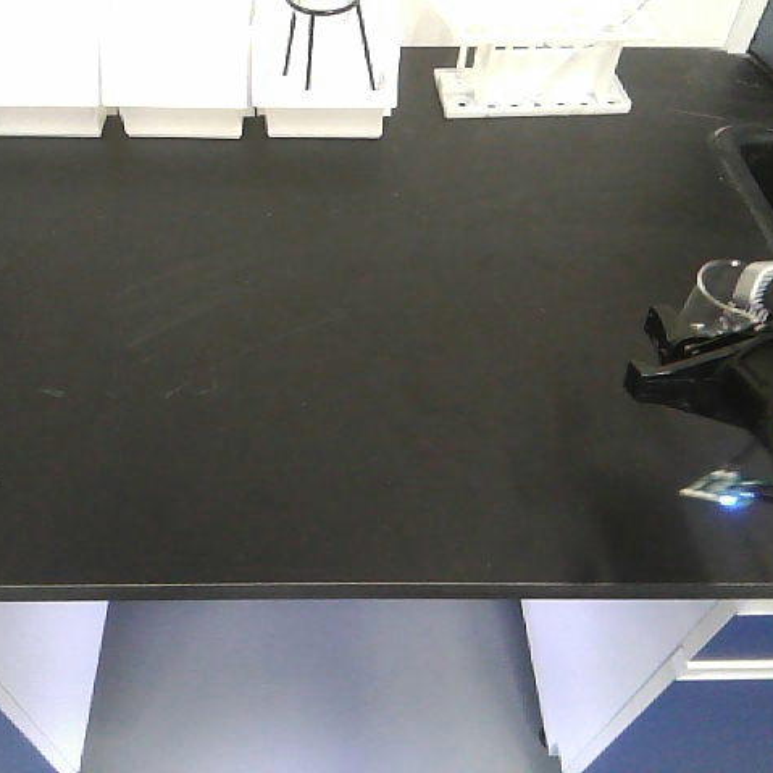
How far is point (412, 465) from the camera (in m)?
0.622
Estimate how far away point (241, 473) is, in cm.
61.4
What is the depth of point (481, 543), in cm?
57.5
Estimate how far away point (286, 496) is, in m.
0.601
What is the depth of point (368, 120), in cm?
87.9
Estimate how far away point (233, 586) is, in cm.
55.9
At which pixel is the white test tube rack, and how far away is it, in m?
(530, 57), 0.921 m
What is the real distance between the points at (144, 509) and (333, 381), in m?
0.190
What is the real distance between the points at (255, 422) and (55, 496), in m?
0.164
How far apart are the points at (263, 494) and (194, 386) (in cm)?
12.2
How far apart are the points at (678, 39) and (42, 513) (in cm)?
96.8
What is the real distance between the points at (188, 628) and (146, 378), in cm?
78.0
